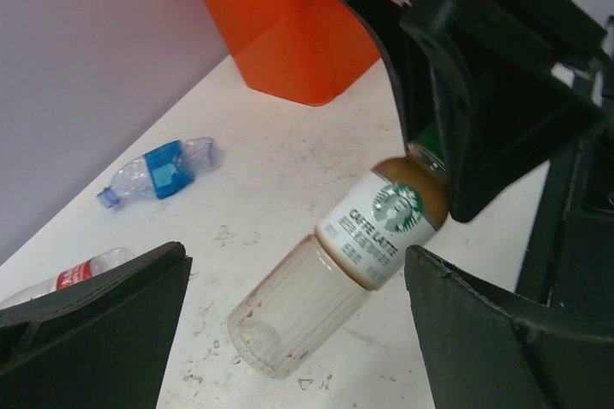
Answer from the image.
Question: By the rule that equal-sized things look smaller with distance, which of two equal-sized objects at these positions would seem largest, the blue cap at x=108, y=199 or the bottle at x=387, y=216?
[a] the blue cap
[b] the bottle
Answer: b

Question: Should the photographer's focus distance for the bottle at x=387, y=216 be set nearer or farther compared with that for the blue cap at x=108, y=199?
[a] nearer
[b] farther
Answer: a

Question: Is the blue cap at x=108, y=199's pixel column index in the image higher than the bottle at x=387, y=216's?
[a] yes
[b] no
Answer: b

